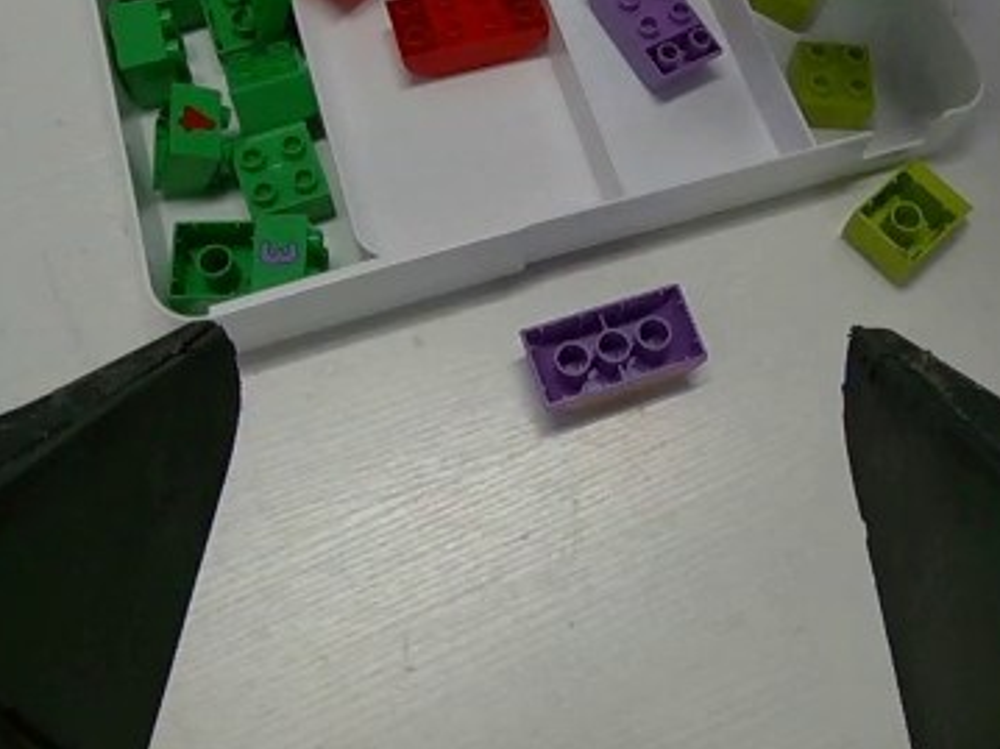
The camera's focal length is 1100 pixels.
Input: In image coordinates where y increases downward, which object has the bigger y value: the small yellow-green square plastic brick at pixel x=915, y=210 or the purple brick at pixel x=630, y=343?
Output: the purple brick
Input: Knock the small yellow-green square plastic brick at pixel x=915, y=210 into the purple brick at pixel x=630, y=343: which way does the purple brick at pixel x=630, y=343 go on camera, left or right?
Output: left
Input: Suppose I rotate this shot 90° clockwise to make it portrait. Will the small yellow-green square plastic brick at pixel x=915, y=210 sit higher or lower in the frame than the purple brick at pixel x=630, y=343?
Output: lower
